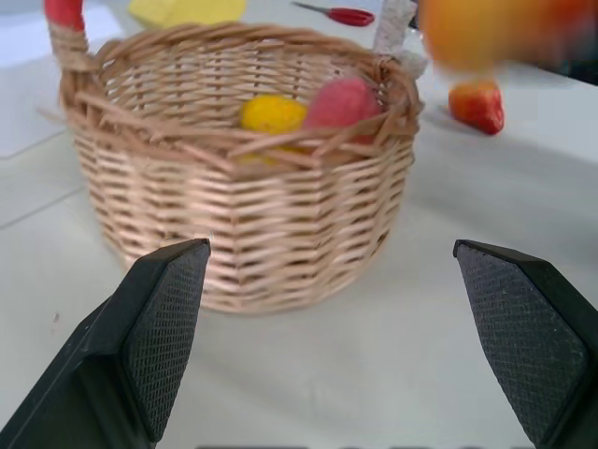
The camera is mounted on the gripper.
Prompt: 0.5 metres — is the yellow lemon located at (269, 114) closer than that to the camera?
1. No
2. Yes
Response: 2. Yes

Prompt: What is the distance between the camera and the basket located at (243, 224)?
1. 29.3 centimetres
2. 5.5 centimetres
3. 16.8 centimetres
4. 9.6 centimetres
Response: 3. 16.8 centimetres

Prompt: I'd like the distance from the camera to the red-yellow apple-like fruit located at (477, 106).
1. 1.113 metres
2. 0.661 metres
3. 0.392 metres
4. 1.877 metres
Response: 3. 0.392 metres

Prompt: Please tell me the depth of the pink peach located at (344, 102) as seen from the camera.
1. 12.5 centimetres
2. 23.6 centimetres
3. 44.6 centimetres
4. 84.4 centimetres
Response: 2. 23.6 centimetres

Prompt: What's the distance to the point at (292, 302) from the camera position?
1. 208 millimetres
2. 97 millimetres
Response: 1. 208 millimetres

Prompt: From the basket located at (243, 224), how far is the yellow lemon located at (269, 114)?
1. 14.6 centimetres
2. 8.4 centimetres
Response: 1. 14.6 centimetres

